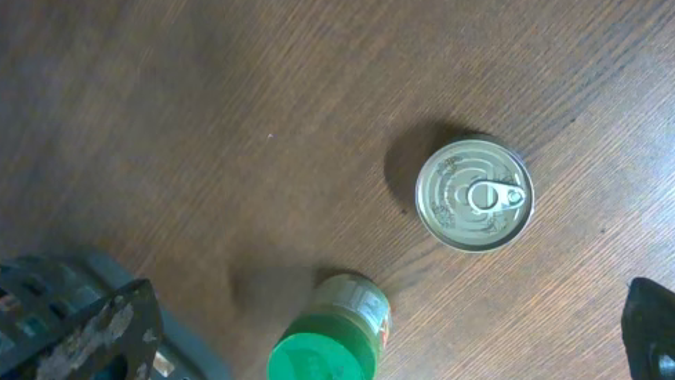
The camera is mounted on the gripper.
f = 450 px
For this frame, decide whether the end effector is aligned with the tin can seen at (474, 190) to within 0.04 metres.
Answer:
No.
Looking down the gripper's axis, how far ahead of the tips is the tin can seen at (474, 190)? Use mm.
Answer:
180 millimetres.
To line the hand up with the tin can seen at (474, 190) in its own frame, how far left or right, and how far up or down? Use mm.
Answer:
50 millimetres right, 81 millimetres down.
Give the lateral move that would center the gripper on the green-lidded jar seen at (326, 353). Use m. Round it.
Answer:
0.04 metres left.
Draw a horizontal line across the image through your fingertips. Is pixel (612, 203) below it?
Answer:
No.
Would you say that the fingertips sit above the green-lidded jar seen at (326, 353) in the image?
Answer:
Yes.
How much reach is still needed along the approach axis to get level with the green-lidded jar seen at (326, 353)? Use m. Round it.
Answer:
0.12 metres.
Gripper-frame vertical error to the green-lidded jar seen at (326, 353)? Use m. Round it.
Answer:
0.16 metres down.
